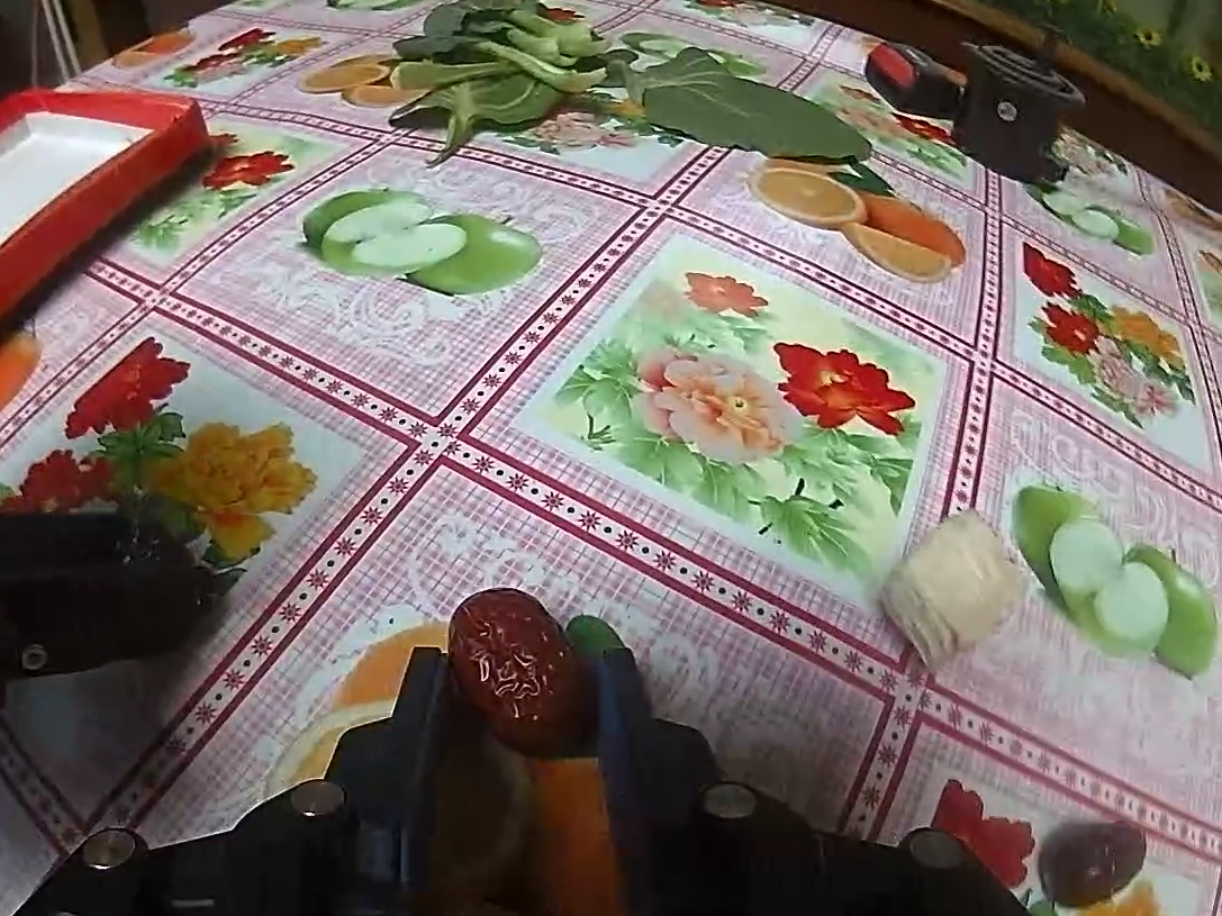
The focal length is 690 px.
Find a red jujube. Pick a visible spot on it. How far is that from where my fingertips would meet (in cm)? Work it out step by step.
Where the fingertips would meet: pixel (519, 681), depth ≈ 12.9 cm
Red jujube: pixel (513, 680), depth ≈ 11.2 cm
Forward = object depth − fingertip depth = 11.2 − 12.9 = -1.7 cm
Right of the fingertips ≈ -0.1 cm
Down from the fingertips ≈ -0.5 cm
Total distance = √(forward² + right² + down²) = √((-1.7)² + (-0.1)² + (-0.5)²) = 1.8 cm
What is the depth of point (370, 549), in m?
0.15
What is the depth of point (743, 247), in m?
0.21
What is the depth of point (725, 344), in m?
0.18
